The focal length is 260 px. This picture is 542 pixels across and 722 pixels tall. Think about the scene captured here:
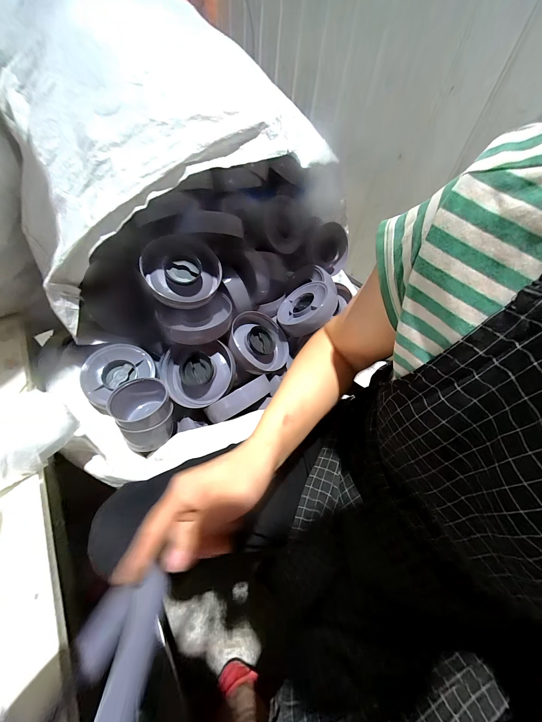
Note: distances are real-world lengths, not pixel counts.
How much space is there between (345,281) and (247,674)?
1108 mm

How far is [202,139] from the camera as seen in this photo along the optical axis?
47.6 centimetres

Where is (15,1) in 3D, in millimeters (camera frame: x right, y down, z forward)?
(-526, -740, 534)

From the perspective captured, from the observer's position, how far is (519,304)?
0.521ft

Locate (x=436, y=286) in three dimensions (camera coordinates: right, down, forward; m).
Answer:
(0.121, -0.055, 0.189)

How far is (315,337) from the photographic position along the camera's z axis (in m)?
0.397

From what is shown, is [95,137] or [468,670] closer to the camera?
[468,670]

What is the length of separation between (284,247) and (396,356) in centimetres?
64.1

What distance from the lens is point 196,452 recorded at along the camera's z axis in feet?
1.688

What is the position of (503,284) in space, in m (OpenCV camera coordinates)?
(0.150, -0.049, 0.167)

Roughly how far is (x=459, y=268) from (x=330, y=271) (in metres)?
0.760

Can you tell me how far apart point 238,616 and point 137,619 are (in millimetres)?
815

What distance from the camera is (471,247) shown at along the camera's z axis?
0.556 feet

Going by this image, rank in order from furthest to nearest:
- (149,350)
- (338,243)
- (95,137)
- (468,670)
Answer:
1. (338,243)
2. (149,350)
3. (95,137)
4. (468,670)

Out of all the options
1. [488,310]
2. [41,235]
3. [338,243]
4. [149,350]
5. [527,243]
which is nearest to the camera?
[527,243]

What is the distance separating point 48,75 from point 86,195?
0.218 m

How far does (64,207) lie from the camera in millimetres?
499

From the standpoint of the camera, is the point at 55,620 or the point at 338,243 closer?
the point at 55,620

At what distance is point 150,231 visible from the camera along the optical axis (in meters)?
0.569

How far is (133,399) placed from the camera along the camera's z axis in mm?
574

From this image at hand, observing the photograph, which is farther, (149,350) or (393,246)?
(149,350)

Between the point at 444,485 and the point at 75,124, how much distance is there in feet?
2.592

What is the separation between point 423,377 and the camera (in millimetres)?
218
